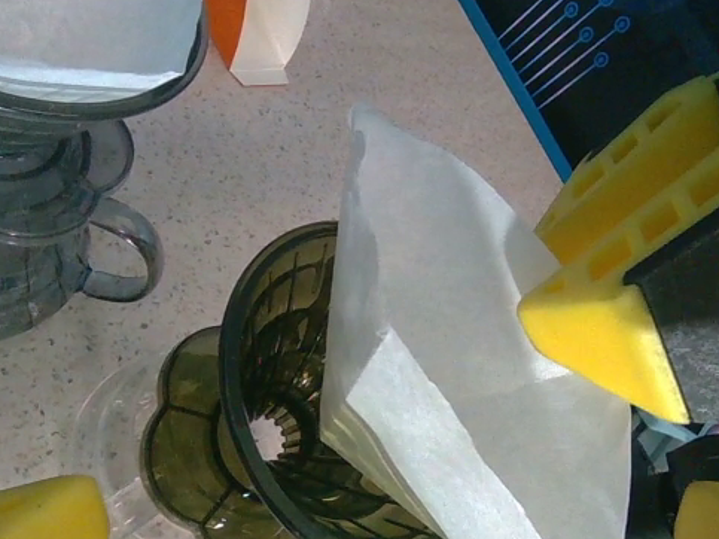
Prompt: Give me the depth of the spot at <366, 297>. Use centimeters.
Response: Roughly 11.9 cm

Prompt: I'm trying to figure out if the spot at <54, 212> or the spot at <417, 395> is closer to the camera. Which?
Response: The spot at <417, 395>

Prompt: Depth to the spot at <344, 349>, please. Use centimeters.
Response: Roughly 12.6 cm

